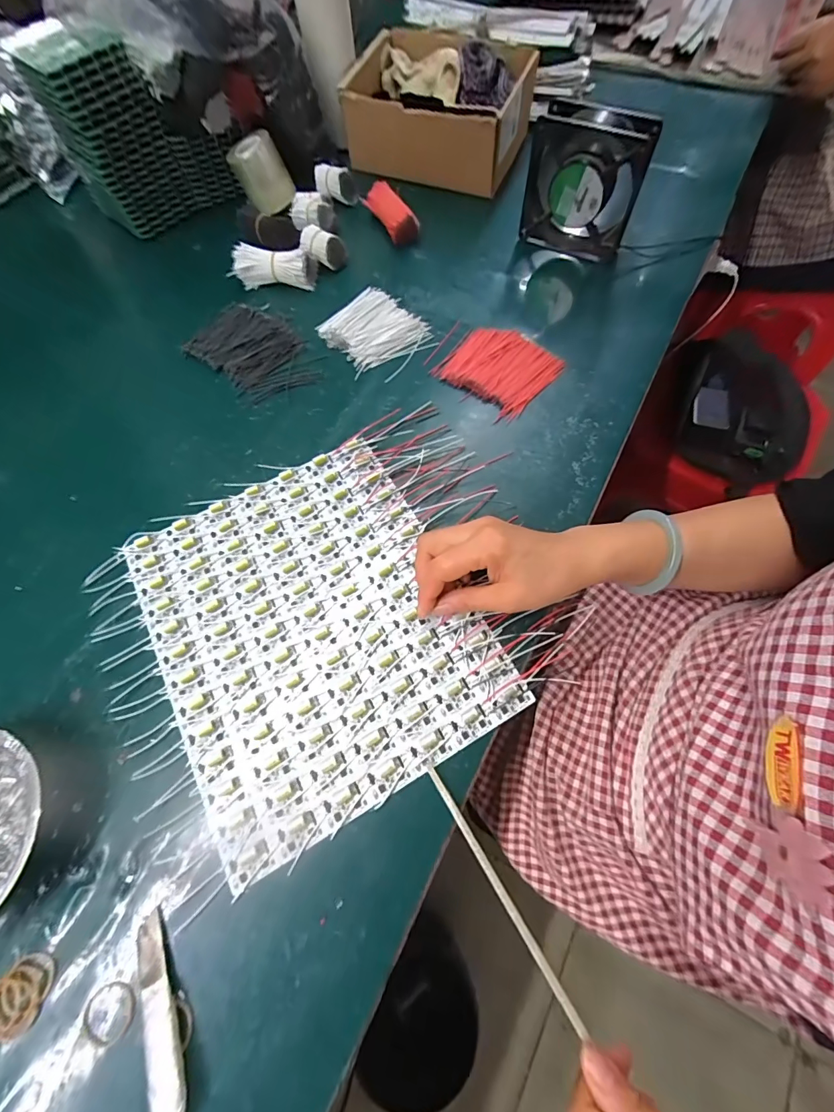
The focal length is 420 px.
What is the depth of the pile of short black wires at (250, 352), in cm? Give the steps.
Opposite edges: (217, 316), (317, 380)
Actual span ~ 13.2 cm
Apparent span = sqrt((317 - 217)**2 + (380 - 316)**2) = 119 px
Distance from the camera = focal length * actual span / apparent span = 420 * 13.2 / 119 = 46.6 cm
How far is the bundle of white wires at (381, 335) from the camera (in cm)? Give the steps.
Opposite edges: (356, 373), (424, 320)
Actual span ~ 9.6 cm
Apparent span = sqrt((424 - 356)**2 + (373 - 320)**2) = 86 px
Distance from the camera = focal length * actual span / apparent span = 420 * 9.6 / 86 = 46.9 cm
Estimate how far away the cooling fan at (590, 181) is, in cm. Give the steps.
Opposite edges: (606, 106), (564, 255)
Actual span ~ 17.1 cm
Apparent span = sqrt((606 - 564)**2 + (255 - 106)**2) = 155 px
Distance from the camera = focal length * actual span / apparent span = 420 * 17.1 / 155 = 46.3 cm
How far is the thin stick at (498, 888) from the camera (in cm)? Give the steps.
Opposite edges: (428, 766), (587, 1041)
Actual span ~ 20.7 cm
Apparent span = sqrt((587 - 428)**2 + (1041 - 766)**2) = 318 px
Distance from the camera = focal length * actual span / apparent span = 420 * 20.7 / 318 = 27.3 cm
